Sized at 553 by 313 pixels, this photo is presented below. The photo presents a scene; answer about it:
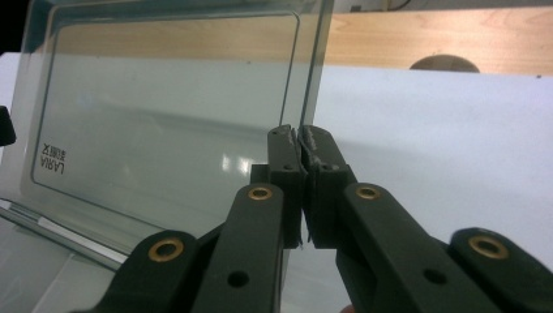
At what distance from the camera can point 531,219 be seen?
0.133 m

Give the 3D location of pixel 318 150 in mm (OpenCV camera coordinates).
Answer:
(14, -2, 95)

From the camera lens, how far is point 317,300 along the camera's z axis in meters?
0.138

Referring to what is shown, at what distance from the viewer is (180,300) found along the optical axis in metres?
0.050

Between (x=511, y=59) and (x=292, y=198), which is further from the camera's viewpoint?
(x=511, y=59)

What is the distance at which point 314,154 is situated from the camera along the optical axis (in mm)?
92

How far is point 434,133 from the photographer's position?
170mm

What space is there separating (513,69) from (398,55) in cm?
8.1

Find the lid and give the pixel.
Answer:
[176,111]

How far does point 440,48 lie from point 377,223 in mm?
230

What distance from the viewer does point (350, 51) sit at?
259 mm

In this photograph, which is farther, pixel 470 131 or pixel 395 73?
pixel 395 73

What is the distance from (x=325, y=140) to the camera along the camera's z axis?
103mm

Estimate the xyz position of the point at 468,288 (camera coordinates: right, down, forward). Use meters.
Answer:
(0.032, 0.022, 0.046)

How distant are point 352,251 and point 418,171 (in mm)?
105

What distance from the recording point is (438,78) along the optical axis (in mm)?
192

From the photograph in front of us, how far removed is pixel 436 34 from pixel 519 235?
18.3 centimetres

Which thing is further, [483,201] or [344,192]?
[483,201]
